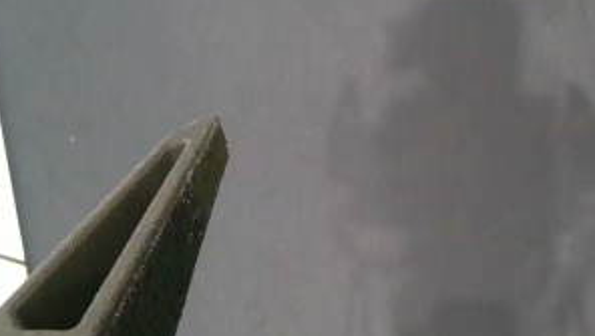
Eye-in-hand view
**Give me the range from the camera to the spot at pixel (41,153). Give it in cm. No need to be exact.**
36 centimetres

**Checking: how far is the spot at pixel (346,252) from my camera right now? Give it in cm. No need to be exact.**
33 centimetres

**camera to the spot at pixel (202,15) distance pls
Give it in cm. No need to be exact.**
32 centimetres

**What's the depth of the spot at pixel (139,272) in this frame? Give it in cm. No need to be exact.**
9 centimetres

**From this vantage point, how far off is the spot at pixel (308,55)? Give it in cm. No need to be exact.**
31 centimetres

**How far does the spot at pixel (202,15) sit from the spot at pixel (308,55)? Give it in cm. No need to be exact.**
5 centimetres

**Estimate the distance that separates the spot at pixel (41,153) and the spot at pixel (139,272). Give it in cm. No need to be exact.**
29 centimetres

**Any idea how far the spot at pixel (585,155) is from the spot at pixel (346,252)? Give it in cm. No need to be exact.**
13 centimetres

